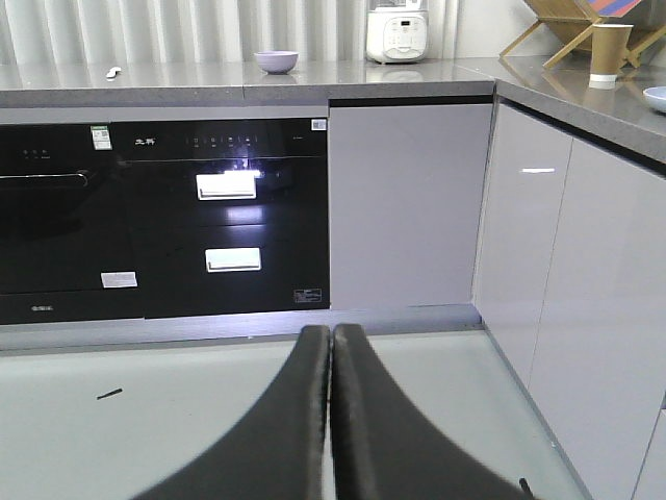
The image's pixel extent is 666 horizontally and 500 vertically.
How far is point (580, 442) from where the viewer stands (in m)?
1.059

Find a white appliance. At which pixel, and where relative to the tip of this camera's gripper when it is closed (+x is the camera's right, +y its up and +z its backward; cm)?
[395, 35], offset (21.0, 69.4, -161.6)

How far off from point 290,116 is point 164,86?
333 mm

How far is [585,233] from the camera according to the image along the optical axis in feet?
3.306

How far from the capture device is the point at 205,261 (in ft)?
5.188

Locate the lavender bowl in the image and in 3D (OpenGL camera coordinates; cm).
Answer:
[276,61], at (-16.7, 50.9, -153.1)

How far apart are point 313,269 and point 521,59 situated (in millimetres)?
1035

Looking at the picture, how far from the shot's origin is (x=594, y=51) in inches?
50.71

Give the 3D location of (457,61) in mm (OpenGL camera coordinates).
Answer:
(441, 612, -1844)

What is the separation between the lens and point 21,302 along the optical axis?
62.27 inches

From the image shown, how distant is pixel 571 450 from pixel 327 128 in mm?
968

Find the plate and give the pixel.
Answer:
(656,99)

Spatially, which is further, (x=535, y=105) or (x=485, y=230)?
(x=485, y=230)

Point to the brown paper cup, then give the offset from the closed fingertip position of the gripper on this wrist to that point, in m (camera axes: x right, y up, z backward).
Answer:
(611,54), offset (0.673, 0.465, -1.141)

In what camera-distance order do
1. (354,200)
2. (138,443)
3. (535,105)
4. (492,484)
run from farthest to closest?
(354,200)
(138,443)
(535,105)
(492,484)

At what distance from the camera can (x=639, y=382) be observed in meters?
0.859

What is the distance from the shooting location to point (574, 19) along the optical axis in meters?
1.576

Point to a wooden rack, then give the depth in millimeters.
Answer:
[567,25], 1688 millimeters

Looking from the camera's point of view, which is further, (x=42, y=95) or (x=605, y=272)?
(x=42, y=95)

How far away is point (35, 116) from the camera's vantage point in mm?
1363

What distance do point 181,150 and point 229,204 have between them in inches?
7.91

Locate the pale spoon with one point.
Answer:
(112, 73)

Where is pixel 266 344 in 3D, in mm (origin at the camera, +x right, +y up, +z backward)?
(-217, -361, -1698)
